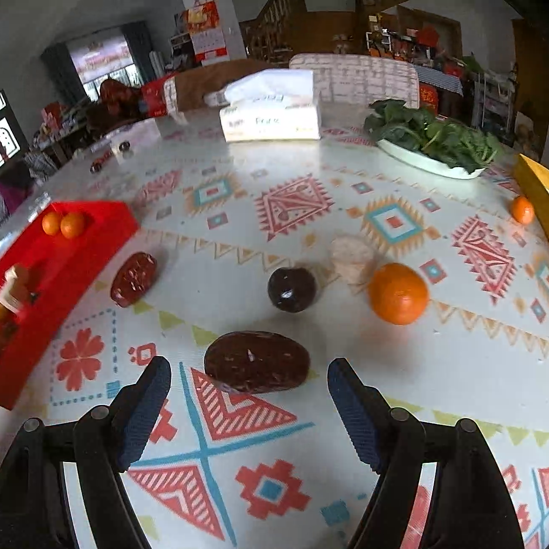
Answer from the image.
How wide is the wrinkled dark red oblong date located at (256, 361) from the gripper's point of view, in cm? Approximately 3.0cm.
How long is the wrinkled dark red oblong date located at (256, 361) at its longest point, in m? Approximately 0.051m.
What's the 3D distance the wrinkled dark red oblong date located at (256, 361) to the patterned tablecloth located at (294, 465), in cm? Approximately 5.7cm.
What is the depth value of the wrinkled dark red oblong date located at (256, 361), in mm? Approximately 113mm.
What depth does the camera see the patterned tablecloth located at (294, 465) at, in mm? Approximately 104mm.
